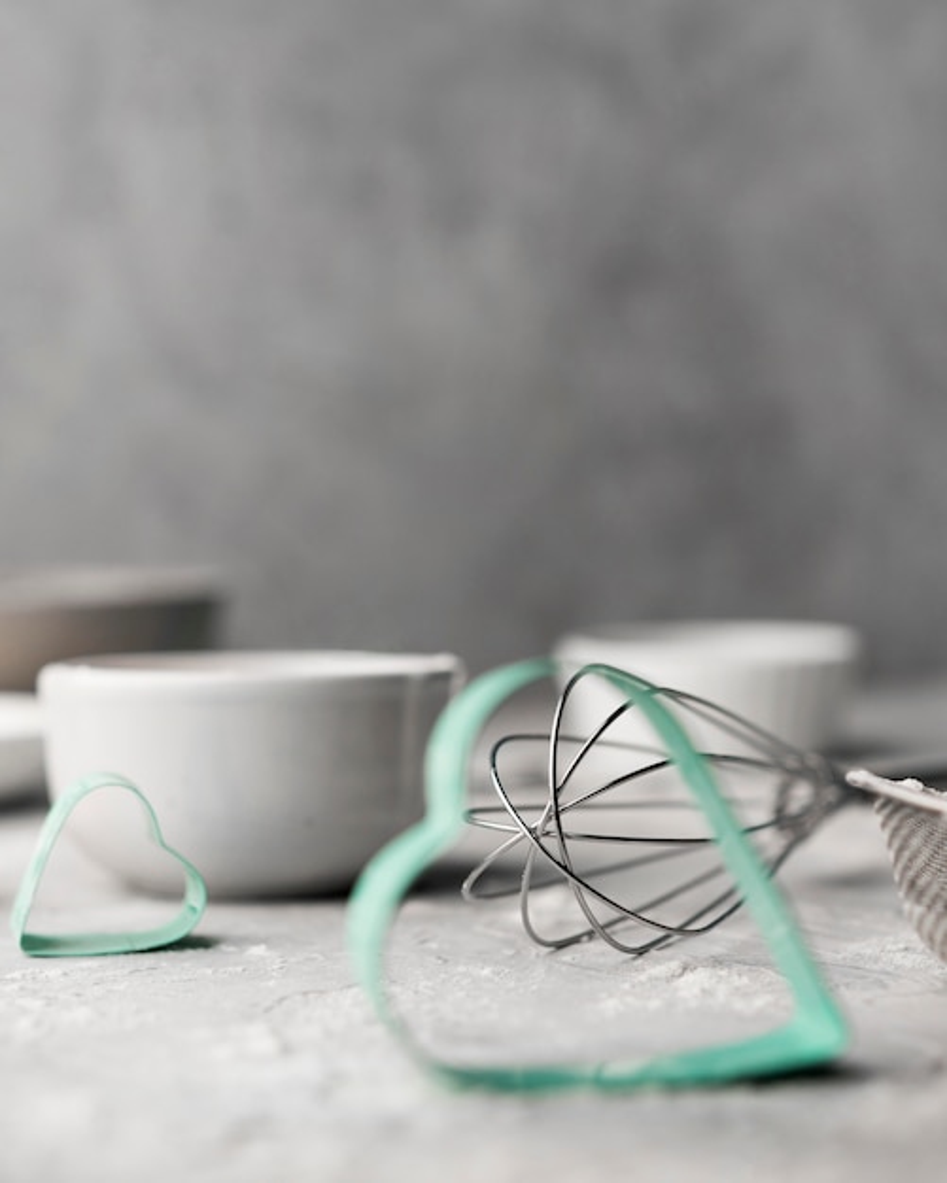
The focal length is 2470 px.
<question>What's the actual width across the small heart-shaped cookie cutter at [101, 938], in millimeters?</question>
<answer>roughly 47 mm</answer>
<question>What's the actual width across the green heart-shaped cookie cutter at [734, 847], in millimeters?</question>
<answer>roughly 101 mm</answer>
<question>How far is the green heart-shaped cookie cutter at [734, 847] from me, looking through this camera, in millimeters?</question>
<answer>roughly 531 mm</answer>
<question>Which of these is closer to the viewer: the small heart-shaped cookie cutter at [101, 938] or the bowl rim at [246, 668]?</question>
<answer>the small heart-shaped cookie cutter</answer>
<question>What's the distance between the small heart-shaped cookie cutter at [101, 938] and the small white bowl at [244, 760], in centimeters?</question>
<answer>roughly 6.3 cm</answer>
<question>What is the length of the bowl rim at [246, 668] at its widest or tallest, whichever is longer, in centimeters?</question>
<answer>roughly 12.0 cm</answer>
